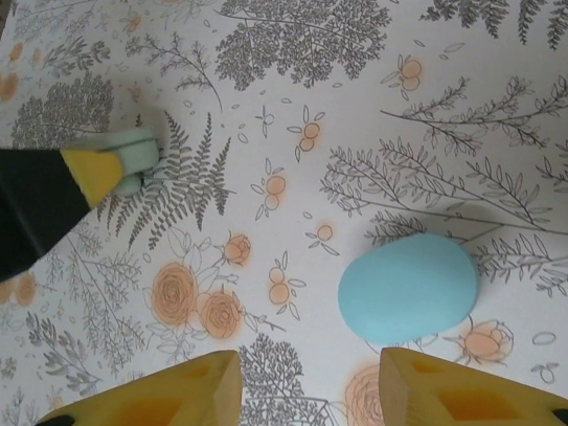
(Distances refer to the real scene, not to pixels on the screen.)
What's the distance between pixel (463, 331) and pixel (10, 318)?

Approximately 370 mm

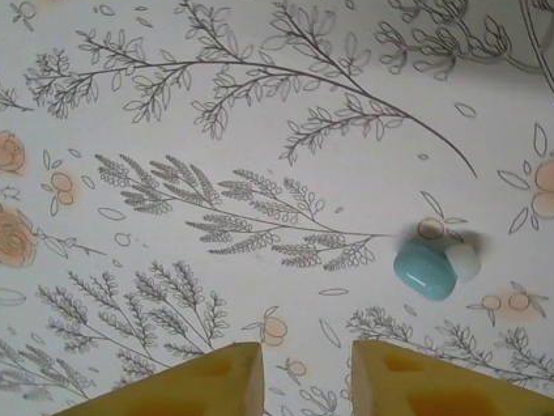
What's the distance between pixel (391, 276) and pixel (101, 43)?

Approximately 130 mm

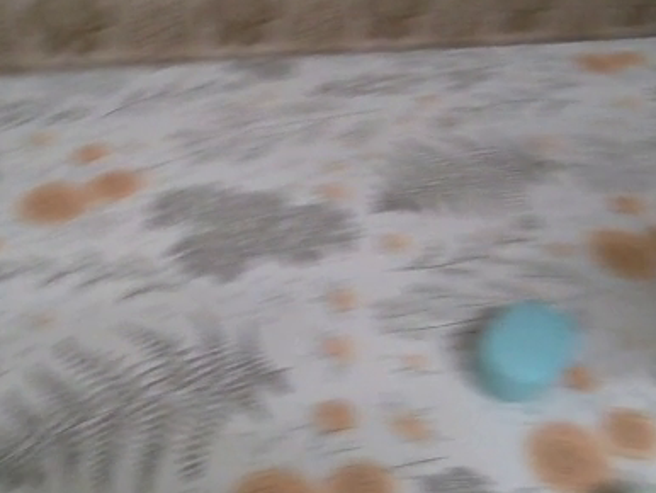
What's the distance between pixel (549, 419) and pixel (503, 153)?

Approximately 233 mm

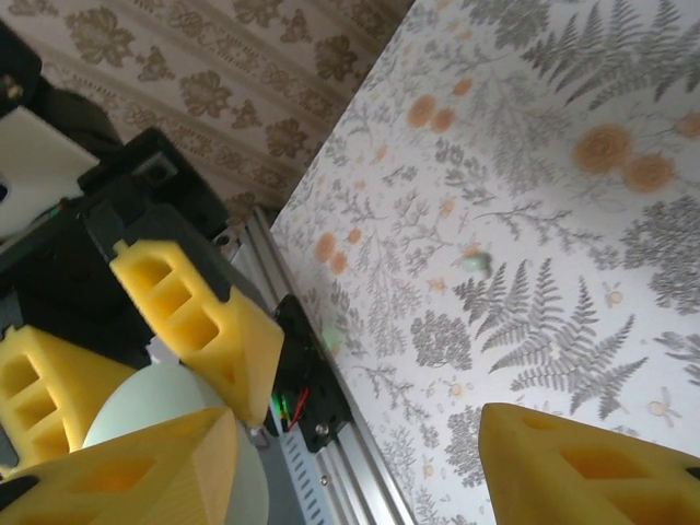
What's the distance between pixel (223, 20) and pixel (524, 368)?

Approximately 544 mm

